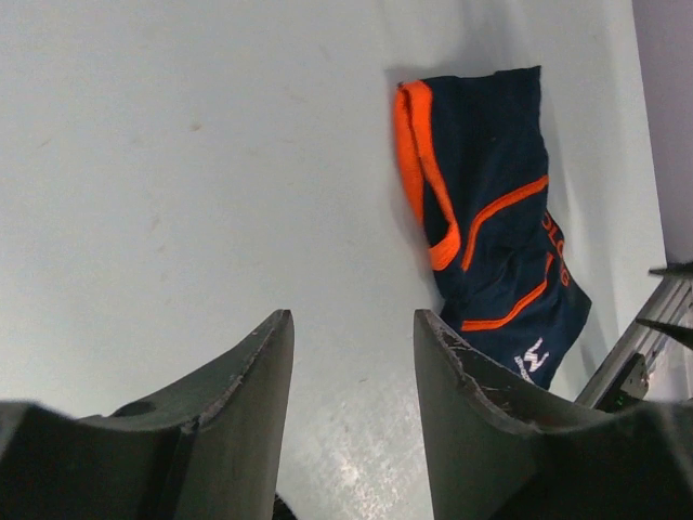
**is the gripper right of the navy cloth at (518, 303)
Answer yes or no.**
No.

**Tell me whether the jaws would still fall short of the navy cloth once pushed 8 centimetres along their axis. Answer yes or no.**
Yes.

